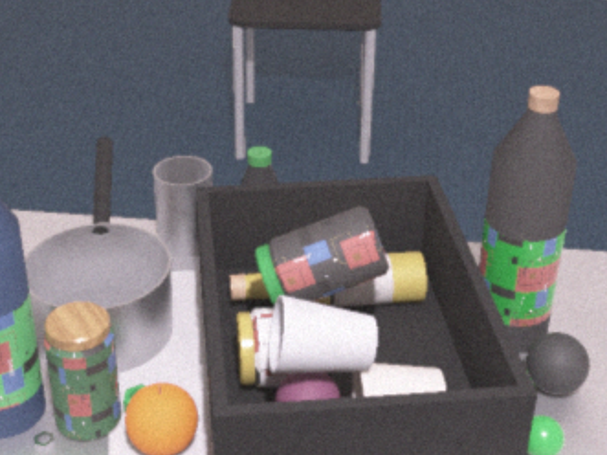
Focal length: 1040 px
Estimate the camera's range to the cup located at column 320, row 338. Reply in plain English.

Somewhere near 101.4 cm.

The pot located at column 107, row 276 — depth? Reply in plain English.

Approximately 128.9 cm.

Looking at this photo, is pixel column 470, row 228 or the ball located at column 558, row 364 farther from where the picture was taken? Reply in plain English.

Pixel column 470, row 228 is further away.

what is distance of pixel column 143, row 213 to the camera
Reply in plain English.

The camera is 291.8 cm from pixel column 143, row 213.

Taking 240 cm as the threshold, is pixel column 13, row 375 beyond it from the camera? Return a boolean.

False

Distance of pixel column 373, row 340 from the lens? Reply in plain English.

Roughly 103.1 cm from the viewpoint.

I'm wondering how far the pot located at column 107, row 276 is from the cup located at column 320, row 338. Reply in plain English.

Straight line: 38.1 cm.

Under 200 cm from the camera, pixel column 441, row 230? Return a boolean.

True

